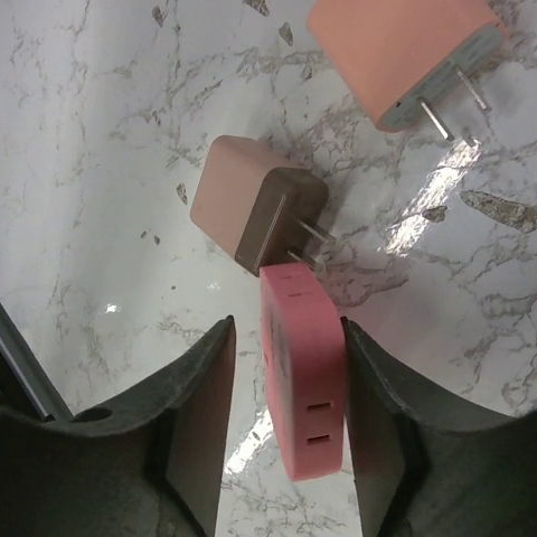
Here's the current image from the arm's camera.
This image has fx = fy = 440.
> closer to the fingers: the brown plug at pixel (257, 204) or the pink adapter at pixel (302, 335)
pink adapter
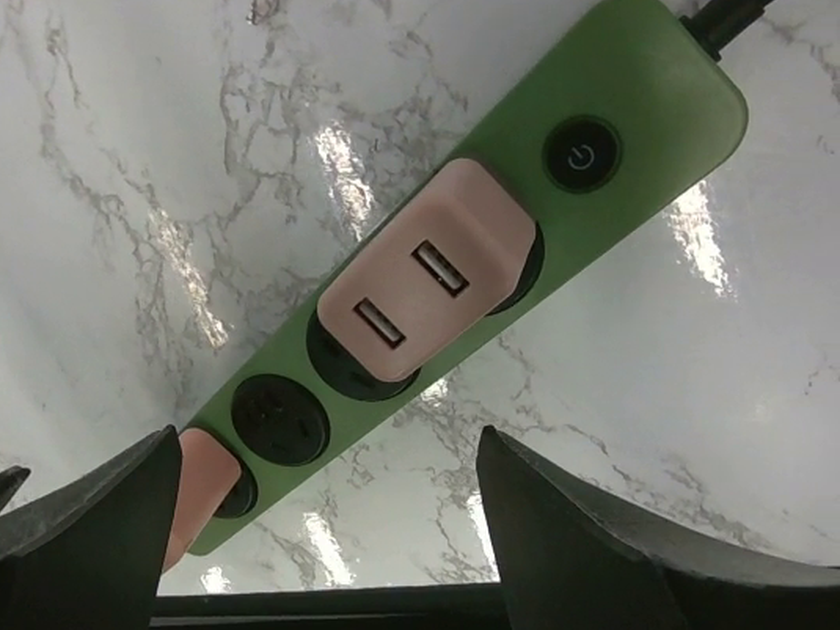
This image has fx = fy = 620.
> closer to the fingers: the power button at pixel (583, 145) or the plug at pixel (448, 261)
plug
